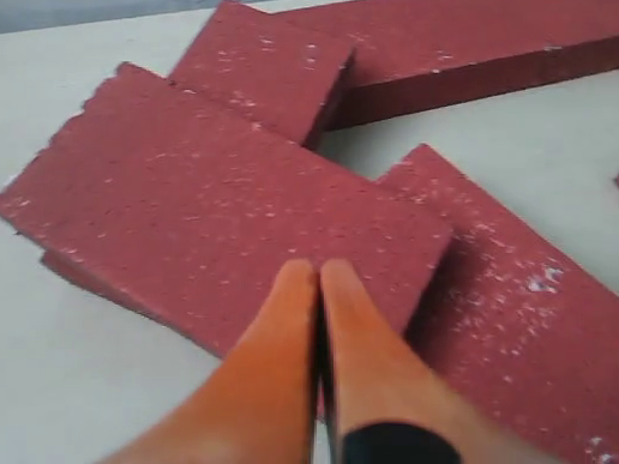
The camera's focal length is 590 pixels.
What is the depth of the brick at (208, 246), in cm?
33.6
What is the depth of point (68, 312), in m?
0.40
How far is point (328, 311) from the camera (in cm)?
9.5
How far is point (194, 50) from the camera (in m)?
0.44
